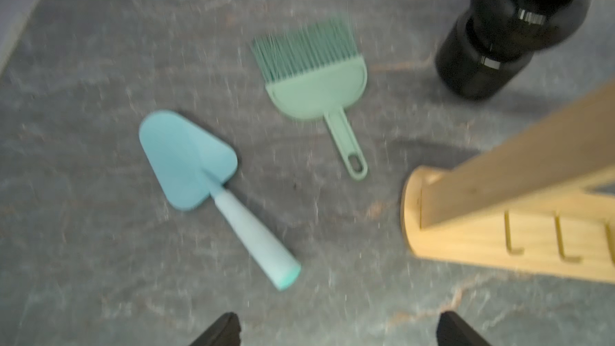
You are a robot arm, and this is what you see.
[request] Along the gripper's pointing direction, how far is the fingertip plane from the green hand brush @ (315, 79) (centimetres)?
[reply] Estimated 23.4 cm.
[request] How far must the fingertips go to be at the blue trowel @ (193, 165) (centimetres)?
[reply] Looks like 21.0 cm.
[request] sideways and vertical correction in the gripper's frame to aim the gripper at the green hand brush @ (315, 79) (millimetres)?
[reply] You'd move 21 mm left and 78 mm up.
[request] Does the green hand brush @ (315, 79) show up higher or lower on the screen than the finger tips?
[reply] In the photo, the green hand brush @ (315, 79) appears higher than the finger tips.
